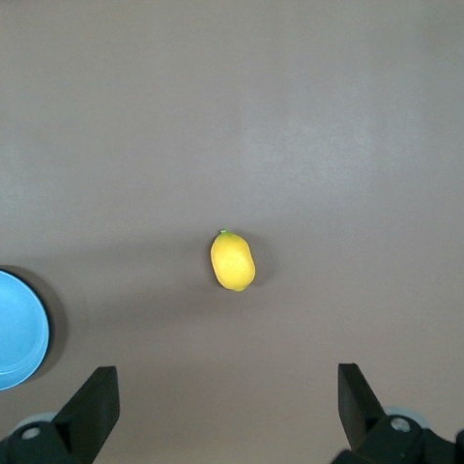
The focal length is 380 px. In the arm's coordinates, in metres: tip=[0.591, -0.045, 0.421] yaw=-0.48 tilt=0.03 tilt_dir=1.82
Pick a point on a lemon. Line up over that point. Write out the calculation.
Lemon: at (230, 253)
Spot straight below the gripper: (249, 249)
Error right in the picture ≈ -0.027 m
Error up in the picture ≈ -0.003 m
Picture right, in the arm's axes = (cos(yaw), sin(yaw)) = (cos(-0.48), sin(-0.48)) = (0.887, -0.462)
Picture up, in the arm's axes = (-sin(yaw), cos(yaw)) = (0.462, 0.887)
Move = error right × picture right + error up × picture up = -0.027 × (0.887, -0.462) + (-0.003) × (0.462, 0.887) = (-0.025, 0.010) m
New position = tip + move = (0.591, -0.045) + (-0.025, 0.010) = (0.566, -0.035) m
Distance to move = √((-0.025)² + 0.010²) = 0.027 m
Lined up before moving (within 0.02 m)? 0.027 ≥ 0.02, so no
